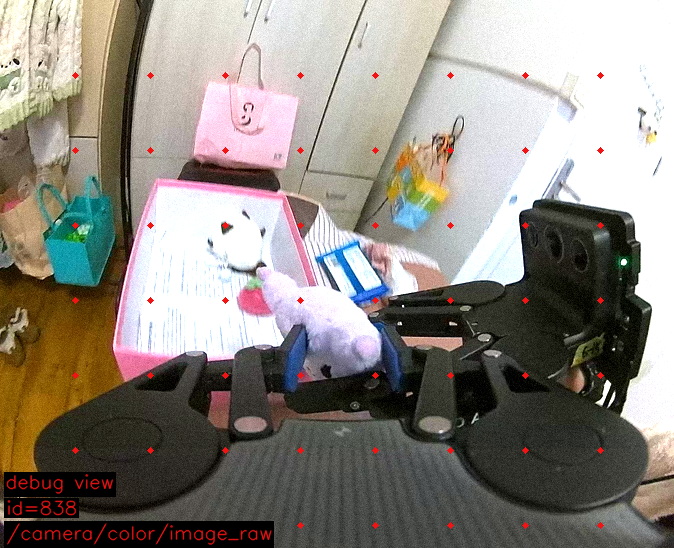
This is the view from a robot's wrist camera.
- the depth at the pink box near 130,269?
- 26.4 cm
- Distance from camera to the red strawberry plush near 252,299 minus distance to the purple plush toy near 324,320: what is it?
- 26.1 cm
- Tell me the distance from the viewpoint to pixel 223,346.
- 35.8 cm
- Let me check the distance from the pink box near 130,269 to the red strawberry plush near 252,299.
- 17.1 cm
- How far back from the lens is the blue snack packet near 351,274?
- 52.1 cm
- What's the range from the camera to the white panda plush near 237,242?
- 43.2 cm
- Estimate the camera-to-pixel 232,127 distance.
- 89.8 cm
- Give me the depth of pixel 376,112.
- 117.9 cm
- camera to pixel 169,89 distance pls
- 81.3 cm
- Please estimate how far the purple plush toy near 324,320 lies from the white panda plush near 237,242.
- 32.8 cm
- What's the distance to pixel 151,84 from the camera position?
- 77.3 cm
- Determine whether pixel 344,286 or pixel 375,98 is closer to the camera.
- pixel 344,286
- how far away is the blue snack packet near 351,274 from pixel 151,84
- 90.9 cm
